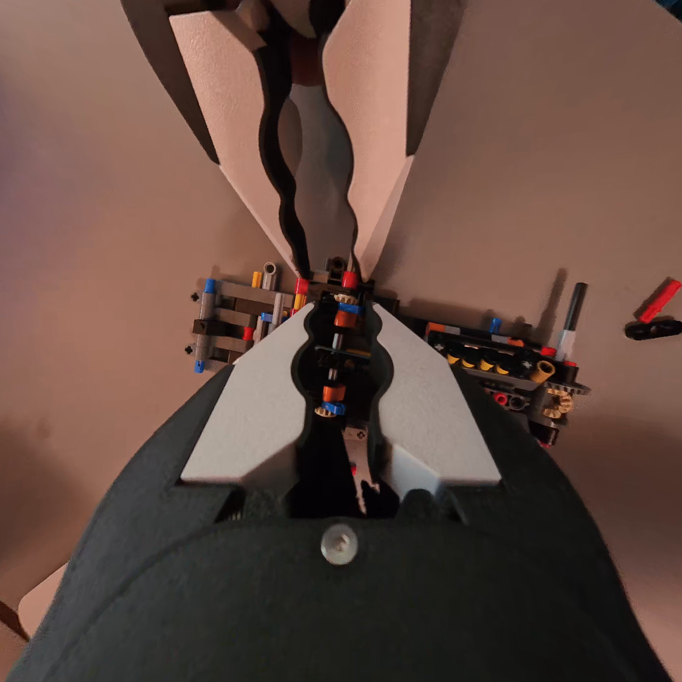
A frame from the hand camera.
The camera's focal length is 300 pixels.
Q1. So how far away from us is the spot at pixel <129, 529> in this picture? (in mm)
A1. 56 millimetres

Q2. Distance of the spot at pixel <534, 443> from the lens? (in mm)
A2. 70 millimetres

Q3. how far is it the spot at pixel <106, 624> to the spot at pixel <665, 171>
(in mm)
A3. 247 millimetres

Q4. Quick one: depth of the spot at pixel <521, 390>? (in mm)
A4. 151 millimetres

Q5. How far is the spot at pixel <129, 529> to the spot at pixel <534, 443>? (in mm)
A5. 86 millimetres

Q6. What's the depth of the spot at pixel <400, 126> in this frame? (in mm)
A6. 95 millimetres

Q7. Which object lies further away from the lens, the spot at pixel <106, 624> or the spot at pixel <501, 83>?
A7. the spot at pixel <501, 83>

